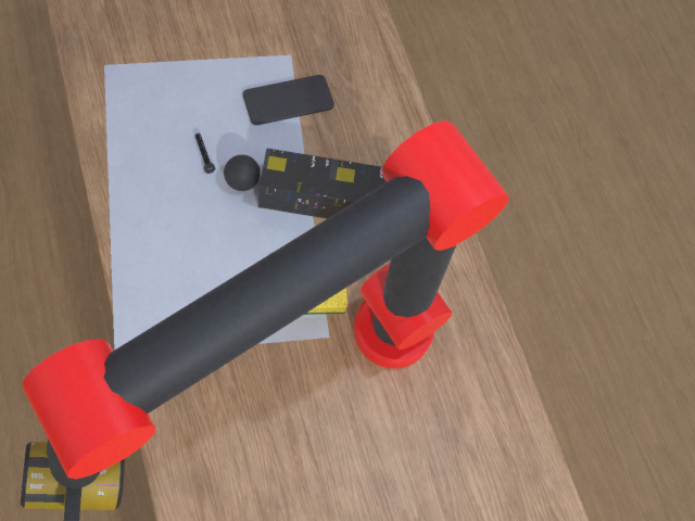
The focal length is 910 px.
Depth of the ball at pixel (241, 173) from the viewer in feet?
4.5 feet.
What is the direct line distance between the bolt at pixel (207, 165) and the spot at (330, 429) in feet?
1.5 feet.
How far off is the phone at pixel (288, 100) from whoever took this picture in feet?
4.9 feet.
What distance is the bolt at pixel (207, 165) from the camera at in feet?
4.6 feet.
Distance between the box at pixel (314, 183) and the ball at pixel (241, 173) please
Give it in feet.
0.4 feet.
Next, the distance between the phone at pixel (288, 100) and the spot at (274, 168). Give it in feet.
0.6 feet.
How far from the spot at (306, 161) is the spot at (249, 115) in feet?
0.5 feet.
